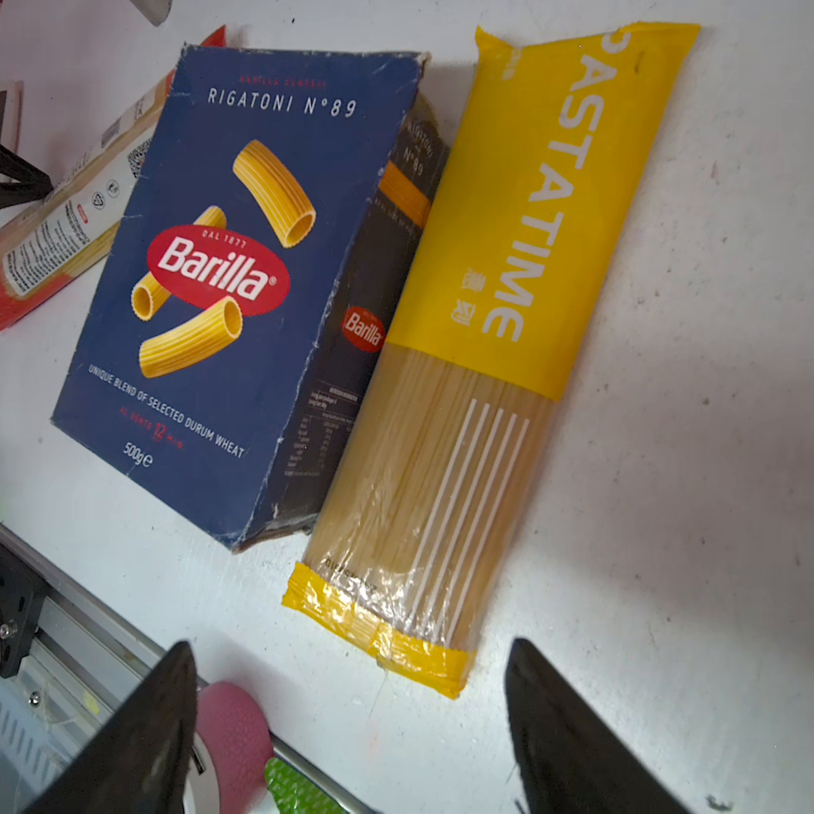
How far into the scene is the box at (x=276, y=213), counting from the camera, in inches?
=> About 7.9 inches.
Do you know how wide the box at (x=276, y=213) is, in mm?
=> About 147 millimetres.
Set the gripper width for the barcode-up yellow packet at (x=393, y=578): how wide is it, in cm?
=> About 7.8 centimetres.
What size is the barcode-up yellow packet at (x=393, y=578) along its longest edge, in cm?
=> About 26.1 centimetres.
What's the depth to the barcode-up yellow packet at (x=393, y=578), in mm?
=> About 196 millimetres.
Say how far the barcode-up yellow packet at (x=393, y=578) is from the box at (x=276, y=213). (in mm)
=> About 157 millimetres.
